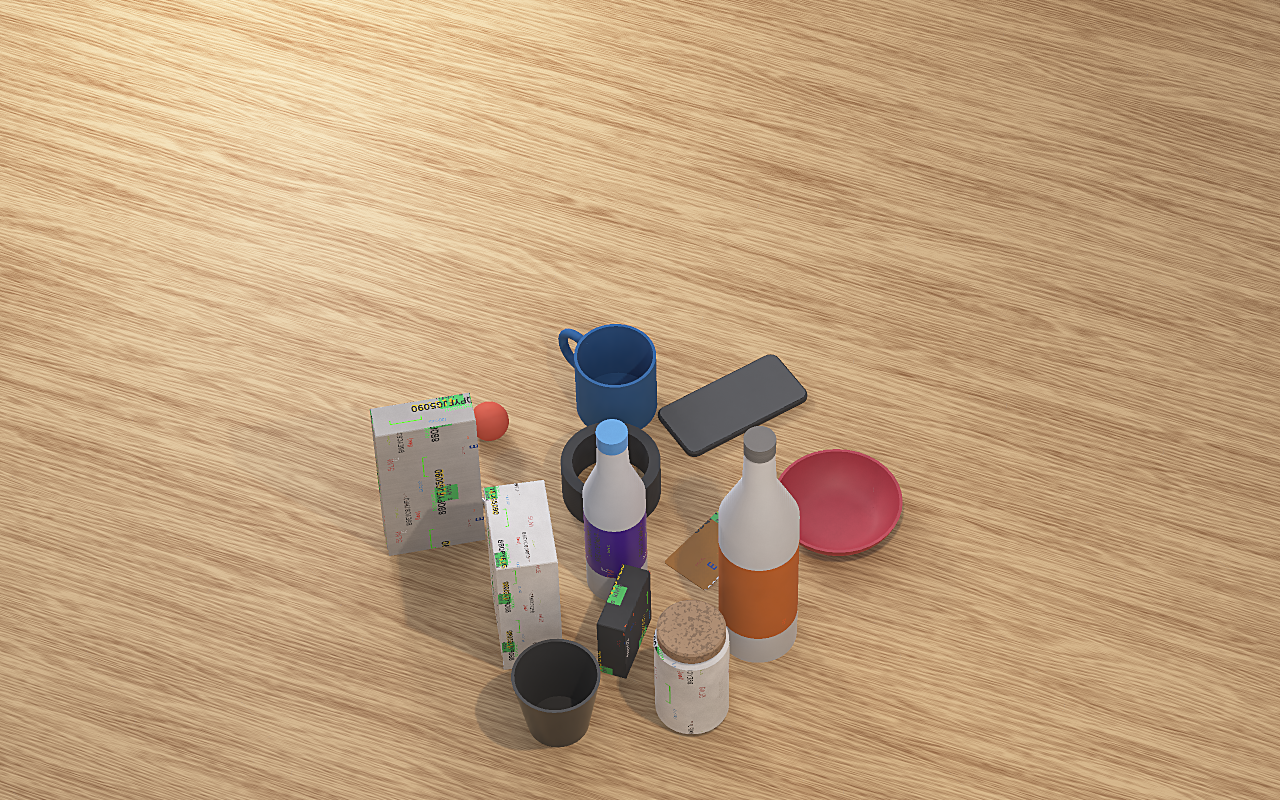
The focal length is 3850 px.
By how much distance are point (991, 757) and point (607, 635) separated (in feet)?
1.25

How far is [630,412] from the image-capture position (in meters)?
3.85

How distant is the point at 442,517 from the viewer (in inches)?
147.94

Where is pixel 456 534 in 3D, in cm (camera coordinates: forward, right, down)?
(378.3, -18.0, 13.2)

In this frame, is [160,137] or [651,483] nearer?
[651,483]

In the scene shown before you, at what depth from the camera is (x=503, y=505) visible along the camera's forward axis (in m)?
3.62

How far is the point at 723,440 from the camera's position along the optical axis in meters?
3.86

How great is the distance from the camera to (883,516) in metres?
3.79

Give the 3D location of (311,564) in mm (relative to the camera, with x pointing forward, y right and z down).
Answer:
(3785, -323, 162)

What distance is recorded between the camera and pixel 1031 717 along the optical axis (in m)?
3.66

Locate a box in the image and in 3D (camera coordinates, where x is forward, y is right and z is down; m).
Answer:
(624, 621), at (3.638, -0.015, 0.209)

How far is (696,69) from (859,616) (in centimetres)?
74.7

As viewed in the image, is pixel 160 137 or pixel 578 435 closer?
pixel 578 435

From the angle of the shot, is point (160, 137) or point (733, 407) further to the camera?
point (160, 137)

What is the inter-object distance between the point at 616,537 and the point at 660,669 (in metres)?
0.15

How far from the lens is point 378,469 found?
3.69 m

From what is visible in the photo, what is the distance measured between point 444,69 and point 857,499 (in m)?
0.73

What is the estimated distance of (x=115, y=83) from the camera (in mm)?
4195

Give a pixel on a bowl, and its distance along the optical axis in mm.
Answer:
(843, 501), 3817 mm
